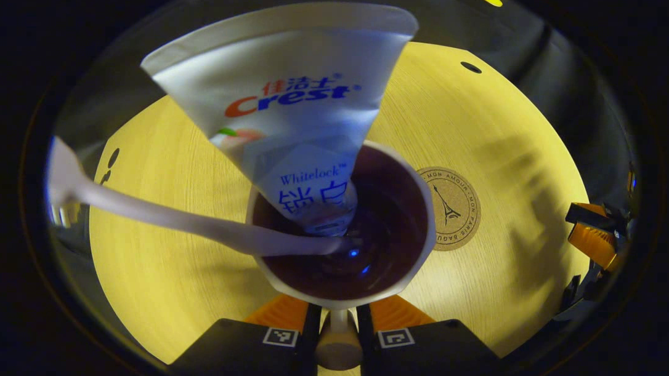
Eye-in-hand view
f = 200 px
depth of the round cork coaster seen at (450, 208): 17 cm
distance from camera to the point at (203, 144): 21 cm
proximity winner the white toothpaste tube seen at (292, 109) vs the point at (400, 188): The white toothpaste tube seen at (292, 109)
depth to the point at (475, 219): 16 cm
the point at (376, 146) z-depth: 8 cm
